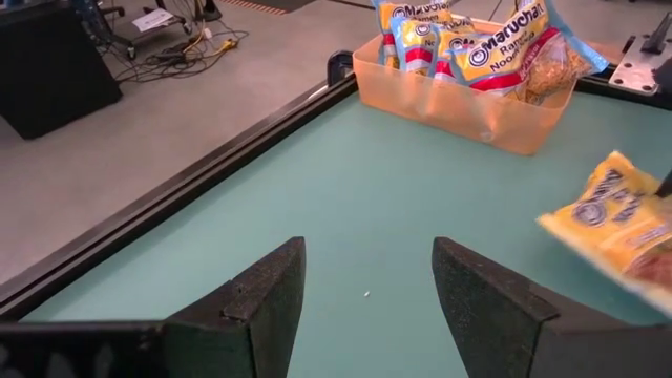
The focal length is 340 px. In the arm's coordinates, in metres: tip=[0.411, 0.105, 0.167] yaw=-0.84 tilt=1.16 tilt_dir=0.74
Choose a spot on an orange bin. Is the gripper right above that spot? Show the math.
Orange bin: pixel (494, 116)
Where the gripper would land: below the picture
Offset right in the picture ≈ 0.153 m
Offset up in the picture ≈ 0.254 m
Picture right, in the arm's axes = (cos(yaw), sin(yaw)) = (cos(-0.84), sin(-0.84)) = (0.667, -0.745)
Picture up, in the arm's axes = (-sin(yaw), cos(yaw)) = (0.745, 0.667)
Move = offset right * picture right + offset up * picture up = 0.153 * (0.667, -0.745) + 0.254 * (0.745, 0.667) = (0.291, 0.055) m
Target = tip + move = (0.411, 0.105) + (0.291, 0.055) = (0.702, 0.160) m
Length of the move = sqrt(0.291^2 + 0.055^2) = 0.296 m
Lined up (within 0.02 m)? 0.296 >= 0.02, so no
